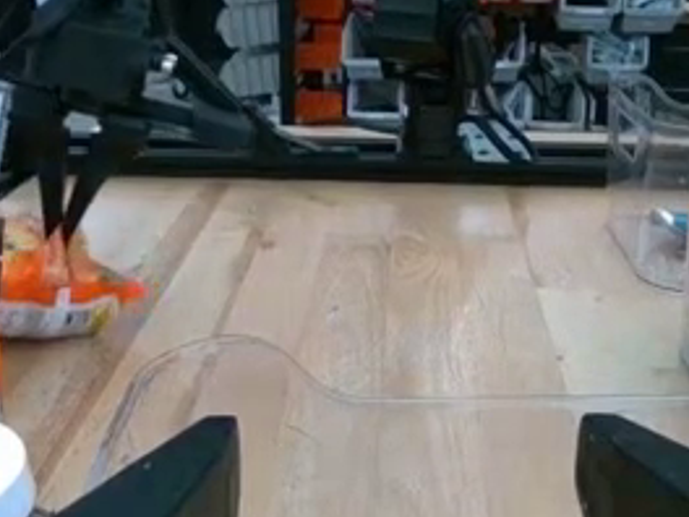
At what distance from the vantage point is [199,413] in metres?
0.41

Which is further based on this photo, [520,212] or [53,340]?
[520,212]

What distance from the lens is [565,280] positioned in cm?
56.1

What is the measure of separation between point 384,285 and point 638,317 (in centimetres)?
15.7

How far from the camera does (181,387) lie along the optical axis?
43.7 cm

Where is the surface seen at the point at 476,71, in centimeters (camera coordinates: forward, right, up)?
(71.8, 11.0, 15.5)

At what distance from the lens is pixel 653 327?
49.9 centimetres

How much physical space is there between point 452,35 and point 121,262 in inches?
12.62

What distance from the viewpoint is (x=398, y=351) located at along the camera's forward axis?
1.556 feet

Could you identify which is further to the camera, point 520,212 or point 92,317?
point 520,212

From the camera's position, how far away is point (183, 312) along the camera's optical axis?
1.698 ft

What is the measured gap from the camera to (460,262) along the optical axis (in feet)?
1.93

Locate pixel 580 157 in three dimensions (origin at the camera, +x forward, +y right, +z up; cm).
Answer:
(76.4, 21.0, 8.9)

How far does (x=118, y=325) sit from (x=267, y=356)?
0.321 ft

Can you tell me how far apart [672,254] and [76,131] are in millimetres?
400

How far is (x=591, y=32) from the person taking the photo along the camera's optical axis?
2.86 m

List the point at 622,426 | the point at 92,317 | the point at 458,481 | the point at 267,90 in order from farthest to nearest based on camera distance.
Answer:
the point at 267,90 > the point at 92,317 > the point at 458,481 > the point at 622,426

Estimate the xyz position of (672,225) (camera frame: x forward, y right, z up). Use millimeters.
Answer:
(612, 234, 23)

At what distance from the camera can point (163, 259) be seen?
23.28 inches

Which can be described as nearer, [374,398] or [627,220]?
[374,398]

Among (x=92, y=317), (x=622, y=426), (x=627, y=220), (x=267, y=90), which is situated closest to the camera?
(x=622, y=426)

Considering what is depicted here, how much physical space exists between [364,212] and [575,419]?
31.1 centimetres

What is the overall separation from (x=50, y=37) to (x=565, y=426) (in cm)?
31.2
